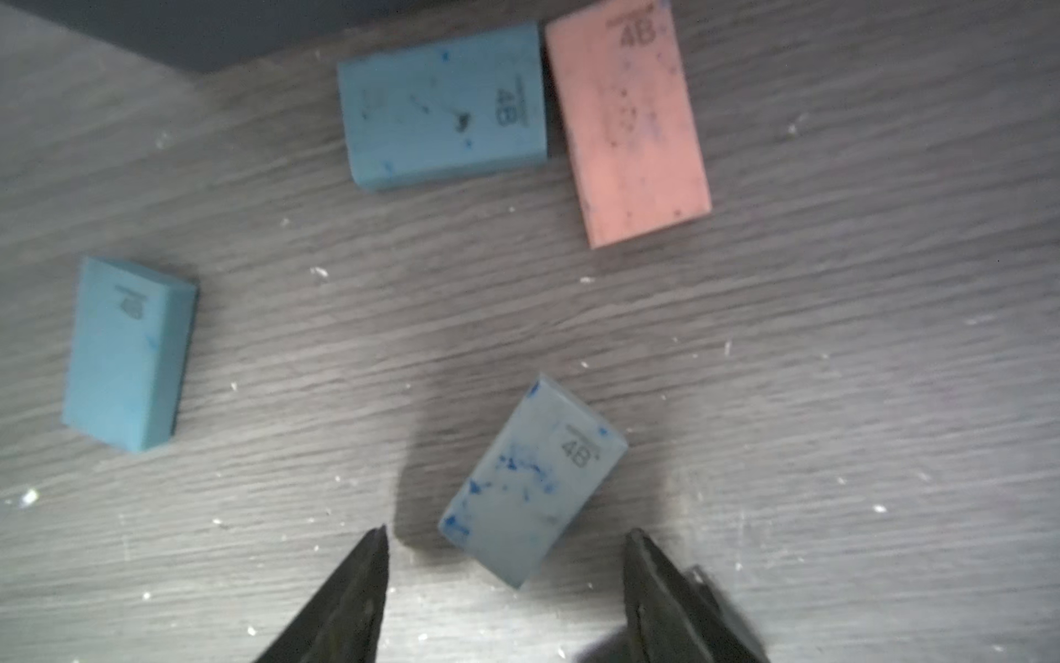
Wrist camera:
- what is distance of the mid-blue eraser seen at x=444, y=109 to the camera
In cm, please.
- 7.8cm.
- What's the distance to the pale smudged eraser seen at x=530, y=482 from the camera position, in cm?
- 8.7cm.
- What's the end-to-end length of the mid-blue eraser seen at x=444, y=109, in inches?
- 1.7in.
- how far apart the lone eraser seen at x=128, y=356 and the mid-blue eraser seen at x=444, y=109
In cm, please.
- 9.7cm.
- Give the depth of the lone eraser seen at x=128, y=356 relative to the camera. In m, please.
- 0.093m.
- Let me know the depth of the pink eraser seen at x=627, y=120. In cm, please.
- 7.5cm.
